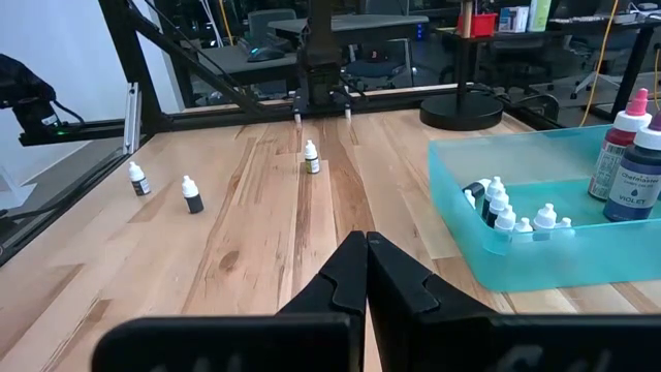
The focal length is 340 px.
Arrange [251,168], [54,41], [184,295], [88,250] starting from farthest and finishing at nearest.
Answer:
[54,41], [251,168], [88,250], [184,295]

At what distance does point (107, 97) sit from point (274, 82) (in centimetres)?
199.7

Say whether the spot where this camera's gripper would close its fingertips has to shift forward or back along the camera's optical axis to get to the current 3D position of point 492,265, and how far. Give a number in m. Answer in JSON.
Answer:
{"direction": "forward", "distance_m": 0.154}

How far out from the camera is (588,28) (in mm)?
2010

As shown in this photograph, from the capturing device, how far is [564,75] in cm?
327.7

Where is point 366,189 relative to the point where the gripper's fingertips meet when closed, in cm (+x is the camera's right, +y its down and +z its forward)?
(3.0, -1.5, 33.6)

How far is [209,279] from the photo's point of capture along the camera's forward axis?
31.8 cm

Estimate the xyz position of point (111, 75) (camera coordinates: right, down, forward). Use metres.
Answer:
(-1.650, -0.818, 2.448)

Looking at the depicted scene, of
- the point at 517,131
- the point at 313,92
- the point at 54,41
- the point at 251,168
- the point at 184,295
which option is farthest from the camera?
the point at 54,41

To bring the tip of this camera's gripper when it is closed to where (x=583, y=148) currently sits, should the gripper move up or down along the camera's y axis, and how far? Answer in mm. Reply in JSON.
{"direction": "up", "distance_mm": 66}

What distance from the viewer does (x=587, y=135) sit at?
0.40m

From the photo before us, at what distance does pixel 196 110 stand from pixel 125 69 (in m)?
0.18

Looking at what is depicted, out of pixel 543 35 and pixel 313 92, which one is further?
pixel 543 35

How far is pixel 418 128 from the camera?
625 millimetres

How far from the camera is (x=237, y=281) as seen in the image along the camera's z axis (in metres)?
0.31

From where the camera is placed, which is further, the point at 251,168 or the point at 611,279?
the point at 251,168

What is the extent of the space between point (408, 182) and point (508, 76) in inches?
134.94

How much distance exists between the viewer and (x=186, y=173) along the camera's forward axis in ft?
1.76

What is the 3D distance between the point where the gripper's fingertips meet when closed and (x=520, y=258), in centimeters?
20.1

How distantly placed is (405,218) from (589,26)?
7.876 ft

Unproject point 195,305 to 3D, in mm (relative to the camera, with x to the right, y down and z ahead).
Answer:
(-121, 102, 290)

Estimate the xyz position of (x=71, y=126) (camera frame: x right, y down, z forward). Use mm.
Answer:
(-587, -135, 741)

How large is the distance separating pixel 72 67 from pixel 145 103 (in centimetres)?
205.8

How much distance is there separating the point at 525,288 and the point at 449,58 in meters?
3.97

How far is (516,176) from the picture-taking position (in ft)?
1.38

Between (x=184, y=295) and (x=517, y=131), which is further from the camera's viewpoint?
(x=517, y=131)

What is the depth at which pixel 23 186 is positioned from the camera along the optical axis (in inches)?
83.99
